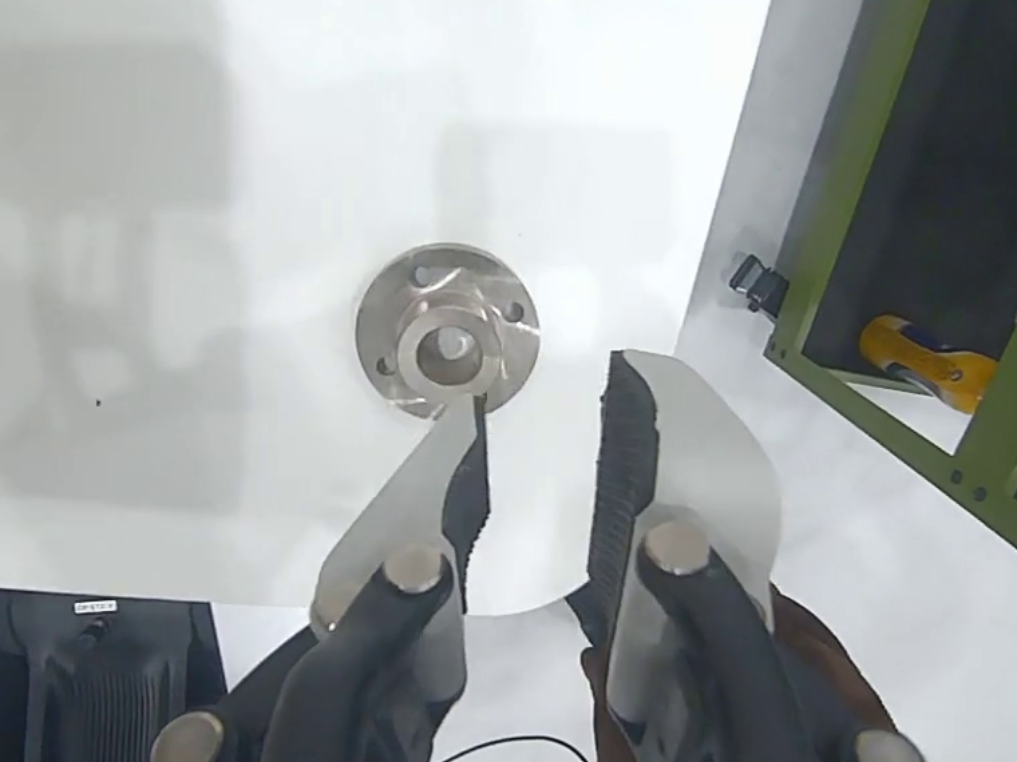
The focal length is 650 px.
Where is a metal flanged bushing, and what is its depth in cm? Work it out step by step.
Location: (444, 322)
Edges: (356, 339), (537, 319)
Span in pixels = √((537 − 356)² + (339 − 319)²) = 182 px
True span ≈ 5.6 cm
Depth = focal length × true span / span in pixels = 650 × 5.6 / 182 = 20.0 cm
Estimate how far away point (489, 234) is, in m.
0.19
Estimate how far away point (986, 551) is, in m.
1.12
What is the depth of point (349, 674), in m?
0.07
